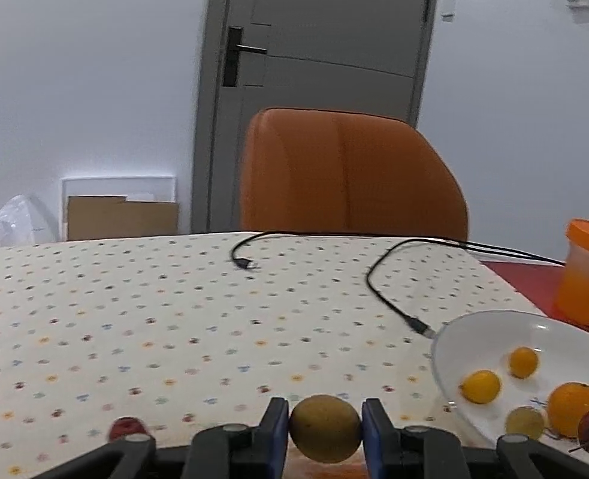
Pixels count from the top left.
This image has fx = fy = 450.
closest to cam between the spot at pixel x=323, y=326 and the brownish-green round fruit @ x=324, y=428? brownish-green round fruit @ x=324, y=428
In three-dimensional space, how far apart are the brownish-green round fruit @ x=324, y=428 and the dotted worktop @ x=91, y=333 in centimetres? 26.9
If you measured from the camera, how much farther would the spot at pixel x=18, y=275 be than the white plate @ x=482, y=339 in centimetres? 8.3
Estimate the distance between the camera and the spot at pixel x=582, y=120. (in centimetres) 91.6
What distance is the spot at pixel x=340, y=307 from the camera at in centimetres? 40.8
